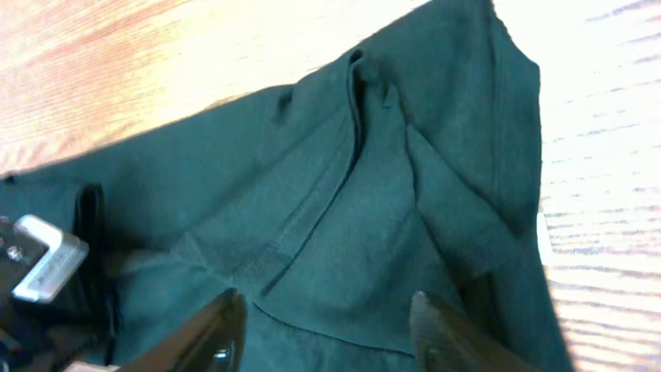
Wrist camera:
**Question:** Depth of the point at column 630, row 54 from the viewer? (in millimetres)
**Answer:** It's about 157 millimetres away.

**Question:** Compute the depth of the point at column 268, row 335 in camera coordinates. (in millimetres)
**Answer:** The camera is 202 millimetres from the point at column 268, row 335.

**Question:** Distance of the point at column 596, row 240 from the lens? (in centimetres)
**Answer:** Approximately 16.2 centimetres.

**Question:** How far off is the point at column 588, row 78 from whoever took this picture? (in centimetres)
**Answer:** Roughly 16.3 centimetres from the viewpoint.

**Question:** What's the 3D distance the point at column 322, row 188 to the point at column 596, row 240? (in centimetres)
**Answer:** Roughly 14.0 centimetres.

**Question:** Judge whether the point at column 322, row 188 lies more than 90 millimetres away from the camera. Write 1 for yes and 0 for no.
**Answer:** 1

